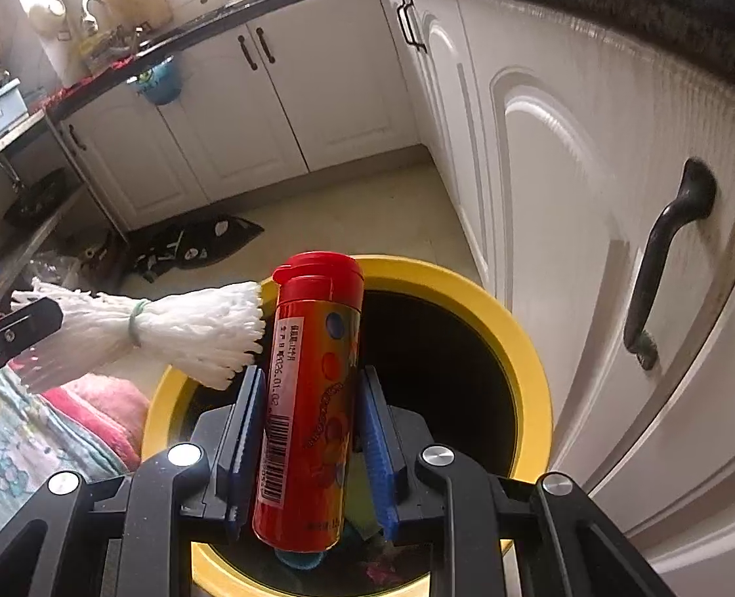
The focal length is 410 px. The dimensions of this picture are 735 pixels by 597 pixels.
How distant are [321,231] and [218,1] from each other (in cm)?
116.5

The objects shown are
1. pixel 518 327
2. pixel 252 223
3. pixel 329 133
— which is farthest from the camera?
pixel 252 223

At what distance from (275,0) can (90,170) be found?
0.983 metres

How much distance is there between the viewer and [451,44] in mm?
477

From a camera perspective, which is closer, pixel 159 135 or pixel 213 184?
pixel 159 135

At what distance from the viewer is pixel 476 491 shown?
2.83 inches

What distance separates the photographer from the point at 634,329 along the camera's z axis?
0.171 m

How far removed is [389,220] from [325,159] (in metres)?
0.352

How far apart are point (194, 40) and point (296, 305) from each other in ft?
4.259

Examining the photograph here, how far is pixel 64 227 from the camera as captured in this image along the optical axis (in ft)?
4.348

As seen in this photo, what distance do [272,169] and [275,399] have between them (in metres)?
1.396

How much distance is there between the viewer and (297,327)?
4.53 inches

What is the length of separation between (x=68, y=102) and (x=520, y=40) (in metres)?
1.531

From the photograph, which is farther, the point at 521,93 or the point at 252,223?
the point at 252,223

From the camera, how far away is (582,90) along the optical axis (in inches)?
7.54

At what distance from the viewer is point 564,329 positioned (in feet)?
1.148

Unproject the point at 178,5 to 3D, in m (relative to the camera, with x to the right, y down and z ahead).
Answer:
(-0.796, -1.317, 1.299)

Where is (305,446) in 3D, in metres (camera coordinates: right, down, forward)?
(-0.016, 0.041, 0.104)

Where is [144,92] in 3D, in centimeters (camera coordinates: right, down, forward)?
(-68.8, -65.6, 101.2)

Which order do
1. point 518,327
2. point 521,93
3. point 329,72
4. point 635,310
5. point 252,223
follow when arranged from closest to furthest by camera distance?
1. point 635,310
2. point 518,327
3. point 521,93
4. point 329,72
5. point 252,223

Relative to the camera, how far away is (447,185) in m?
1.072

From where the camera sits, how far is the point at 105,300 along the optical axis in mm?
179

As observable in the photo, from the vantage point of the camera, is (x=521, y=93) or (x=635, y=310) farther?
(x=521, y=93)
